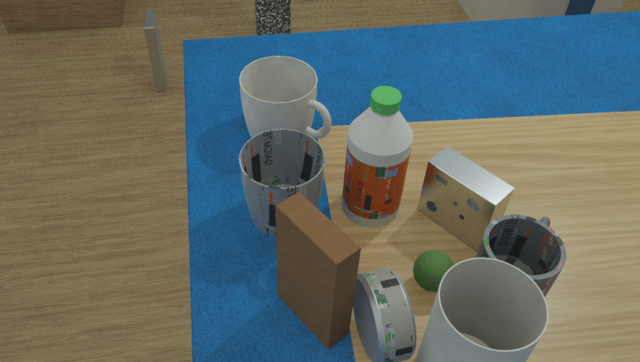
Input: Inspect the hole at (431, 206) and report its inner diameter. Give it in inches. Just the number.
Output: 0.6
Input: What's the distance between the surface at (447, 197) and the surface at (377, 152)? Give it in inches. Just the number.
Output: 4.2
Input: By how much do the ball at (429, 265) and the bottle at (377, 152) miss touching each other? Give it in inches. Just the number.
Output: 2.6
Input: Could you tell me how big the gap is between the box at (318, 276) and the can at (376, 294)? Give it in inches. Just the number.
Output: 0.3
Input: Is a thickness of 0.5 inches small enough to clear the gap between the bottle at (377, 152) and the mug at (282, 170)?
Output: Yes.
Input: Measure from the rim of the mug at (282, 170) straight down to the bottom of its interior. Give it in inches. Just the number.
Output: 3.2
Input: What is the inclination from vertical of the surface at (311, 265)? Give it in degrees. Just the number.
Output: 0
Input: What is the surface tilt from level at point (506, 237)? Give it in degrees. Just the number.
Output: 89
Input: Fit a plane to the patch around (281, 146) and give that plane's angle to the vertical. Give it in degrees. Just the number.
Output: 3
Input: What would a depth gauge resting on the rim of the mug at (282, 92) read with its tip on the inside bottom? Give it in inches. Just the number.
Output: 3.0
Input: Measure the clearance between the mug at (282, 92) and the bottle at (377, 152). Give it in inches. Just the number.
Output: 2.6
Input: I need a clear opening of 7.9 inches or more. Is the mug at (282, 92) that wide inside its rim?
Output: No.
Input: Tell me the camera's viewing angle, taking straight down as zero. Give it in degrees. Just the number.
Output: 44
